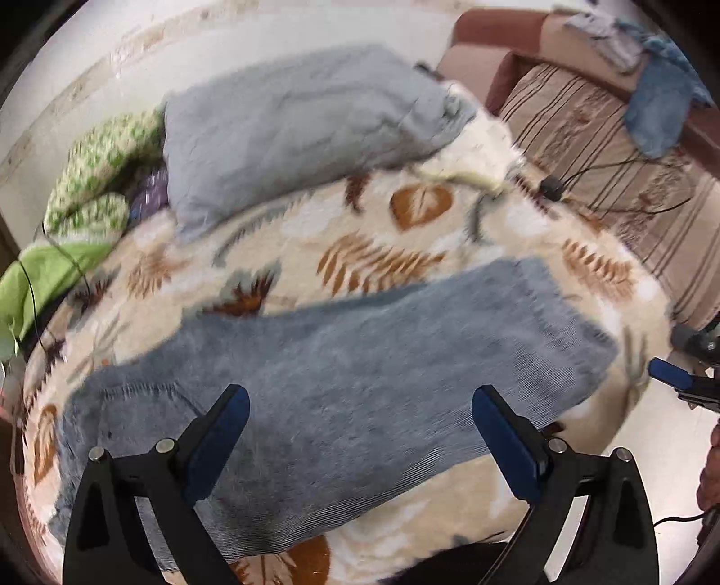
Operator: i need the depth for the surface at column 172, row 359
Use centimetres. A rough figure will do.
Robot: It's roughly 24 cm from the lens.
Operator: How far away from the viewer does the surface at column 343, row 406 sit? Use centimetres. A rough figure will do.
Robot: It's about 21 cm away.
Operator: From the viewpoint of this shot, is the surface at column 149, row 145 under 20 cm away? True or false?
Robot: False
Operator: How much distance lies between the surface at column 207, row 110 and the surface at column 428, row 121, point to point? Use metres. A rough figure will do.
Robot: The distance is about 0.45 m.
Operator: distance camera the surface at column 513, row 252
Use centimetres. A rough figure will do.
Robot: It's 34 cm away.
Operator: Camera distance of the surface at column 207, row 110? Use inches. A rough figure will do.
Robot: About 16 in from the camera.
